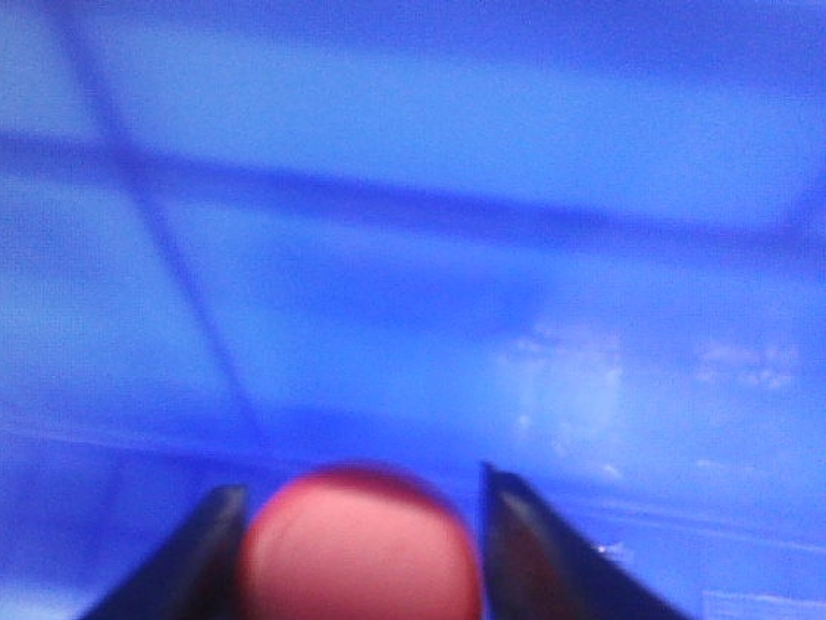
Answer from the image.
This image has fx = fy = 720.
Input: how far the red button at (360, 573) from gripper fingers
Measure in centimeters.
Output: ~1.2 cm
